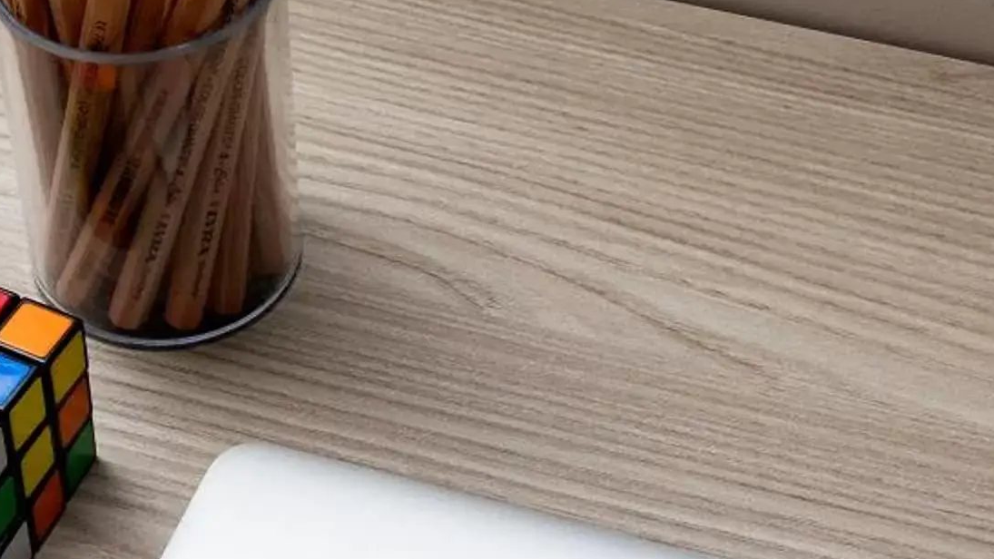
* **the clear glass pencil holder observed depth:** 0.987 m
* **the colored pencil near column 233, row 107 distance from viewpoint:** 0.982 m
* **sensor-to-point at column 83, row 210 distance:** 1.001 m
